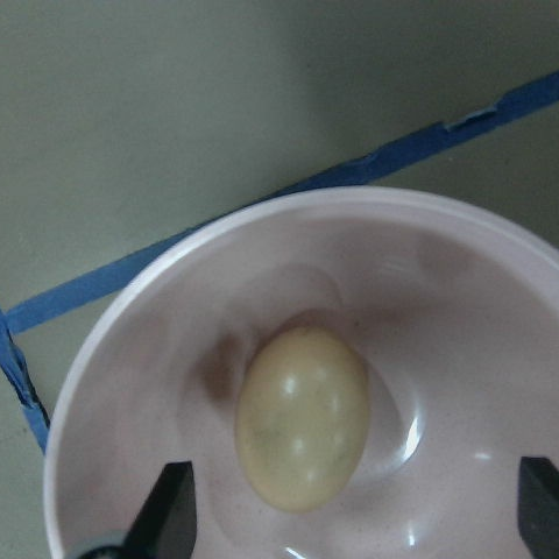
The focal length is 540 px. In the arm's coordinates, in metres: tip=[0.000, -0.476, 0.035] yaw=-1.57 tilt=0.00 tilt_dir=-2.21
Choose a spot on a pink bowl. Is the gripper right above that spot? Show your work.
Pink bowl: at (494, 303)
Spot straight below the gripper: (351, 466)
Offset right in the image: about 0.047 m
Offset up in the image: about 0.049 m
Image right, in the arm's axes = (cos(yaw), sin(yaw)) = (cos(-1.57), sin(-1.57)) = (0.001, -1.000)
Image up, in the arm's axes = (-sin(yaw), cos(yaw)) = (1.000, 0.001)
Move = offset right * image right + offset up * image up = 0.047 * (0.001, -1.000) + 0.049 * (1.000, 0.001) = (0.049, -0.047) m
Goal = tip + move = (0.000, -0.476) + (0.049, -0.047) = (0.049, -0.523) m
Distance to move = sqrt(0.049^2 + (-0.047)^2) = 0.068 m
Lined up (within 0.02 m)? 0.068 >= 0.02, so no
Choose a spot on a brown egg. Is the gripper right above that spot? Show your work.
Brown egg: at (303, 418)
Spot straight below the gripper: (351, 466)
Offset right in the image: about -0.015 m
Offset up in the image: about 0.016 m
Image right, in the arm's axes = (cos(yaw), sin(yaw)) = (cos(-1.57), sin(-1.57)) = (0.001, -1.000)
Image up, in the arm's axes = (-sin(yaw), cos(yaw)) = (1.000, 0.001)
Move = offset right * image right + offset up * image up = -0.015 * (0.001, -1.000) + 0.016 * (1.000, 0.001) = (0.016, 0.015) m
Goal = tip + move = (0.000, -0.476) + (0.016, 0.015) = (0.016, -0.461) m
Distance to move = sqrt(0.016^2 + 0.015^2) = 0.022 m
Lined up (within 0.02 m)? 0.022 >= 0.02, so no
